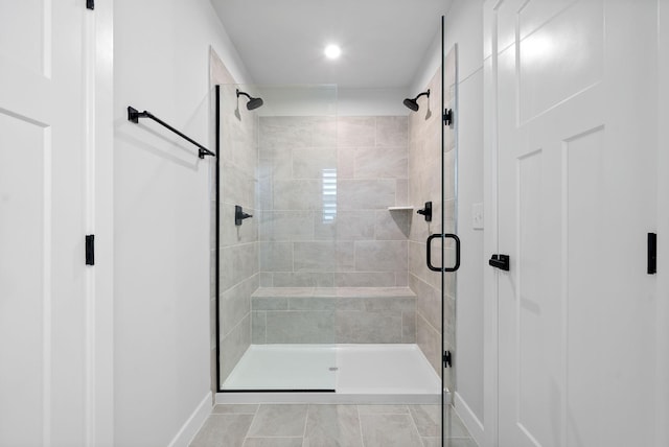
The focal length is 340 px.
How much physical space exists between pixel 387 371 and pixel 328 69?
260 cm

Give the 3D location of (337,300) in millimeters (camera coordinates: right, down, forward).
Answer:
(24, 719, 3225)

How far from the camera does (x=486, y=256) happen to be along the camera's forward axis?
155cm

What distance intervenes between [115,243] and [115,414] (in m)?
0.59

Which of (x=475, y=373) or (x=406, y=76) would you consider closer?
(x=475, y=373)

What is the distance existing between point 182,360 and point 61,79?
136cm

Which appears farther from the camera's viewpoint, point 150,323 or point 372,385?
point 372,385

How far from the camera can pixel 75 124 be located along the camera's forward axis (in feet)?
3.08

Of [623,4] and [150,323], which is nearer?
[623,4]

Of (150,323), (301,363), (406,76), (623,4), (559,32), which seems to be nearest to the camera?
(623,4)

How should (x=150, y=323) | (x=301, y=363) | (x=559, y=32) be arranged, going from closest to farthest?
1. (x=559, y=32)
2. (x=150, y=323)
3. (x=301, y=363)

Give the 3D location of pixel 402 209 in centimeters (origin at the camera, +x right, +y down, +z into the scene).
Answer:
(69, -14, 348)

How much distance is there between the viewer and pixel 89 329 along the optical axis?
99cm

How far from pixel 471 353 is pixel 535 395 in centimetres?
48

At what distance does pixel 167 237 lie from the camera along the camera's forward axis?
1.59 meters

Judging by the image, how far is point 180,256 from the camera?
5.65ft

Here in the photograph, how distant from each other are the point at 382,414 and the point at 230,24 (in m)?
2.72

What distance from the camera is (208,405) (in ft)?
6.74

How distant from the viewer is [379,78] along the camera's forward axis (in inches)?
130

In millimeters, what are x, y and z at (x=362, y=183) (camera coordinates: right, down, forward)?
(286, -415, 3553)

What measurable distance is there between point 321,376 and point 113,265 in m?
1.55

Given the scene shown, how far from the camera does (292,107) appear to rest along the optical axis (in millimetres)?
2271

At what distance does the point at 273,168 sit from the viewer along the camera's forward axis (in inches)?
88.7
